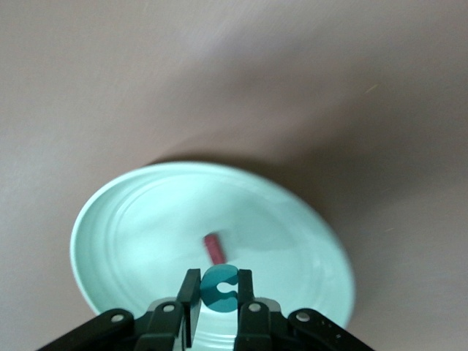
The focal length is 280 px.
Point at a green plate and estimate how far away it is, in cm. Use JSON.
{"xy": [140, 229], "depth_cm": 20.4}
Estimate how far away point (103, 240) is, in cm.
20.6
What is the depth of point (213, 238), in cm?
19.4
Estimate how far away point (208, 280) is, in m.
0.148
